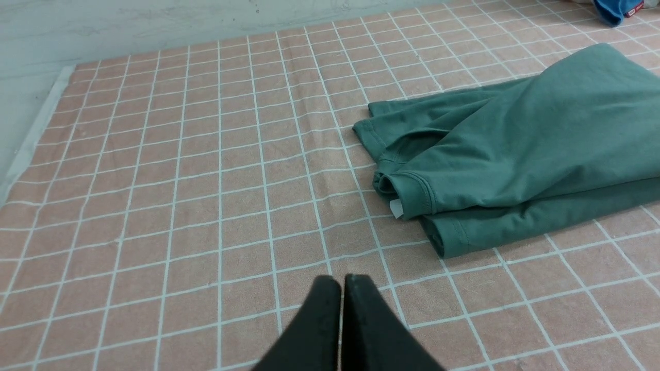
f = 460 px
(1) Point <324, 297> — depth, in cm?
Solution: Point <324, 297> sits about 10.0 cm away.
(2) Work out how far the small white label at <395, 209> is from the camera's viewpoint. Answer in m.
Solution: 0.419 m from the camera.
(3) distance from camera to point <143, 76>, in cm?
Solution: It's about 70.8 cm away.
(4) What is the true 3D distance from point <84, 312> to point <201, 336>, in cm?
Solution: They're about 11.1 cm apart.
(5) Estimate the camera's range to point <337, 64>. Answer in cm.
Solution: The camera is 67.6 cm from point <337, 64>.
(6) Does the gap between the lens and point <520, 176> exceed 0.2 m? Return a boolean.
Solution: True
